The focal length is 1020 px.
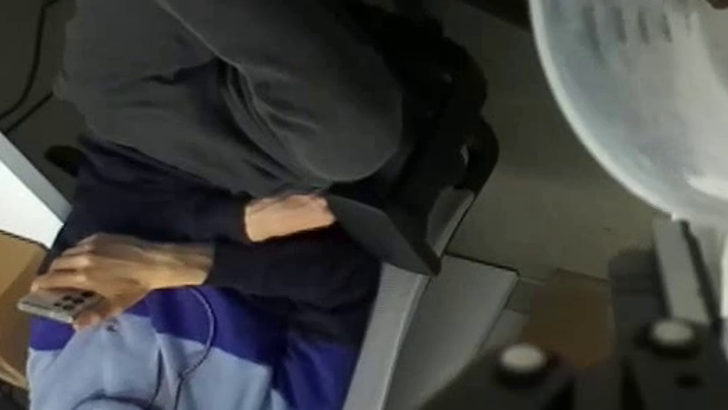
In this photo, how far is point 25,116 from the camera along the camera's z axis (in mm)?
2760

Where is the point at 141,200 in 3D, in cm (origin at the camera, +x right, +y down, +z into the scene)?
(-31.6, -0.7, 158.9)

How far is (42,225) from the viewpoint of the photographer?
1.75m

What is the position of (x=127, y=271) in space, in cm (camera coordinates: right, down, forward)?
(-32.3, 9.3, 153.7)

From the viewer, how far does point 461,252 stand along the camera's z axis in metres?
2.85

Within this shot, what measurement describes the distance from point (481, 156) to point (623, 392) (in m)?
1.56

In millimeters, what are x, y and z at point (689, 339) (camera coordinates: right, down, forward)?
(40, 17, 123)

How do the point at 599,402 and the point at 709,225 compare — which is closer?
the point at 599,402

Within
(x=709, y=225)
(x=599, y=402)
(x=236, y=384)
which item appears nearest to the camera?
(x=599, y=402)

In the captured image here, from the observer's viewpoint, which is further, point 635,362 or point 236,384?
point 236,384

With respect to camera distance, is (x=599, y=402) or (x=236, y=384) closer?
(x=599, y=402)

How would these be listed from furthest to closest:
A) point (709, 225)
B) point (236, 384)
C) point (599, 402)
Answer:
point (236, 384)
point (709, 225)
point (599, 402)

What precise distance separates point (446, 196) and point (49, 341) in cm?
71.4

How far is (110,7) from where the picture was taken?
1390 millimetres

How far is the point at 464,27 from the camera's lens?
6.453 ft

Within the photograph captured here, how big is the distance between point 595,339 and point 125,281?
49.58 inches

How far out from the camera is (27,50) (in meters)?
2.84

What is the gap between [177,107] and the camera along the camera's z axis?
1.44 metres

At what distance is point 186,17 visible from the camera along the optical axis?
110.9cm

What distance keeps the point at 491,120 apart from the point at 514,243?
0.54 m

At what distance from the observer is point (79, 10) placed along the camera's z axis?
143.7 cm

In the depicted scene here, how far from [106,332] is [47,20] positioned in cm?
137.5

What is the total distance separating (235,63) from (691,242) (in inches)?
38.16
